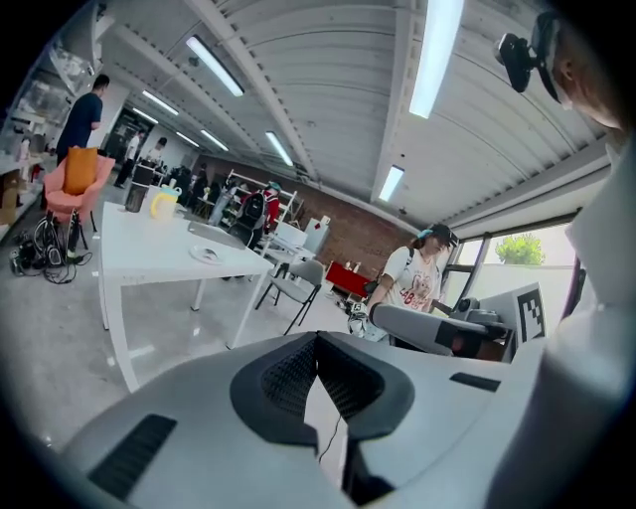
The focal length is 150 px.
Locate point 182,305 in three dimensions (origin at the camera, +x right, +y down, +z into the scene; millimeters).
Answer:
(-1165, 436, 1012)

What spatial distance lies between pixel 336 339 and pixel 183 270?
52.8 cm

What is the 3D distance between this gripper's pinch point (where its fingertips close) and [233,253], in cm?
79.0

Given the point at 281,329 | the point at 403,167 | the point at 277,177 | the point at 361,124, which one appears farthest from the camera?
the point at 277,177

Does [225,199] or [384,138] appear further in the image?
[225,199]

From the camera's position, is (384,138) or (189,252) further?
(384,138)

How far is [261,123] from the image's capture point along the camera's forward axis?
2.668 meters

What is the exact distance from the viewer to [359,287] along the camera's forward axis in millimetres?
3596

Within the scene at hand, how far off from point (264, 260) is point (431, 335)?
3.051 ft

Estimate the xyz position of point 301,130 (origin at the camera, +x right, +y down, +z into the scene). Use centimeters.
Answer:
(-31.1, -253.5, 253.6)

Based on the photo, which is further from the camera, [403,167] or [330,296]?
[330,296]

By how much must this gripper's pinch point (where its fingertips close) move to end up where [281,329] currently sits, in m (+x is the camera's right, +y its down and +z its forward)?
(-0.394, 0.760, 1.423)

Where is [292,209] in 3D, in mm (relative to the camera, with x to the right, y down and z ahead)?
(-734, -1397, 4404)

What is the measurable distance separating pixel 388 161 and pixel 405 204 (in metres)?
1.501

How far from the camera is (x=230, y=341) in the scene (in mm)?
950

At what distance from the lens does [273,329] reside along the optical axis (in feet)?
4.806

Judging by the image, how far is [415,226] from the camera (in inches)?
148.88

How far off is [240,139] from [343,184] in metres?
3.439

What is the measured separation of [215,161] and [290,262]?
6230 mm

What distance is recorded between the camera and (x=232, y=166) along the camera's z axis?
16.205 feet

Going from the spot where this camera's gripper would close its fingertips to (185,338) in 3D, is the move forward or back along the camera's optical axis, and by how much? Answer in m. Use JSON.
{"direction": "forward", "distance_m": 0.673}

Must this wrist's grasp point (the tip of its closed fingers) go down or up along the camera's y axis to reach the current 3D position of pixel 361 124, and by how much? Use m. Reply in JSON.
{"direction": "up", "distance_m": 2.032}

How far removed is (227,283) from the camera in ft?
5.791

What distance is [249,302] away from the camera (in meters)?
0.919

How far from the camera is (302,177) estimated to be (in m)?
4.263

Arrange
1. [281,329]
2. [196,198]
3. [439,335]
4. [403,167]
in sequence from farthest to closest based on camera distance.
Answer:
[196,198], [403,167], [281,329], [439,335]

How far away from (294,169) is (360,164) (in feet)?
7.245
